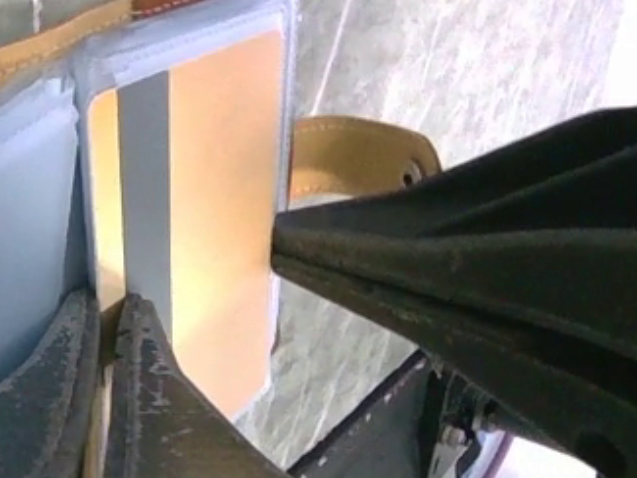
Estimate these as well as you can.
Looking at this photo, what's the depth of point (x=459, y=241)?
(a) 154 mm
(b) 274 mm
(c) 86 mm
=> a
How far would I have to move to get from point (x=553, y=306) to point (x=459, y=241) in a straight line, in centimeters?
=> 2.0 cm.
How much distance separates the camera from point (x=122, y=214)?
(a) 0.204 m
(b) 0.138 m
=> b
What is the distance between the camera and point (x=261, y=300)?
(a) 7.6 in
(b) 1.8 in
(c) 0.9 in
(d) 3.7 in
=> a
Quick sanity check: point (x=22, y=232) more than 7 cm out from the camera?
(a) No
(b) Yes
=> b
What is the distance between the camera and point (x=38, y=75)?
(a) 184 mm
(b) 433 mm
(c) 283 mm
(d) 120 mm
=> d
